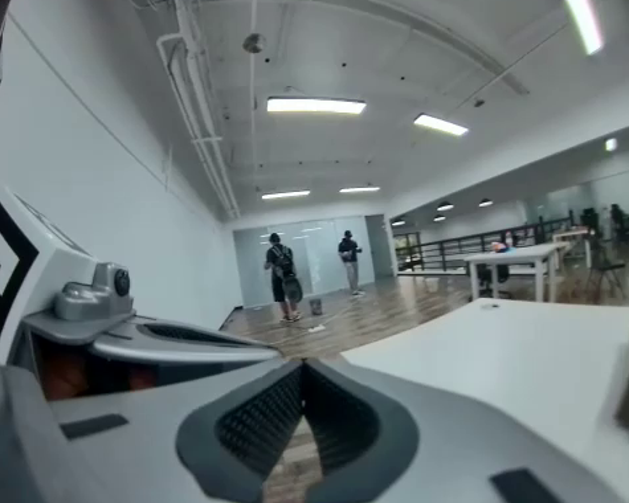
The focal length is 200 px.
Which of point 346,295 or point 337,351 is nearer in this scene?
point 337,351

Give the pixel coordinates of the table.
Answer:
(518, 342)

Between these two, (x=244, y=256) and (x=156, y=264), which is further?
(x=244, y=256)

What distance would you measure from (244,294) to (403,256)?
15.672ft

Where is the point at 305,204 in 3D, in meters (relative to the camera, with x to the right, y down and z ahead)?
(-0.261, -1.355, 5.686)

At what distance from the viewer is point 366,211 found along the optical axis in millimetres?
5985

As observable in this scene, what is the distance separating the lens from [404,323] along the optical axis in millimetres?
2438

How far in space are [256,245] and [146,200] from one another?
399.1 cm

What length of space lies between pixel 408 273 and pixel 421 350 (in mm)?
5882

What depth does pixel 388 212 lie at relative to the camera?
6.064 metres

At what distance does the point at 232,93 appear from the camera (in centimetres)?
237.6

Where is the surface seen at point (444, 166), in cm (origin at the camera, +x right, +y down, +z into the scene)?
(311.8, -207.2, 419.1)

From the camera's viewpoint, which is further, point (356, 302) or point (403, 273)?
point (403, 273)

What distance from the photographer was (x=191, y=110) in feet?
5.134

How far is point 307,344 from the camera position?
7.650ft

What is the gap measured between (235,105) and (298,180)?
3005 mm

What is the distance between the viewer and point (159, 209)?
169.8cm

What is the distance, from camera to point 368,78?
2.459 metres
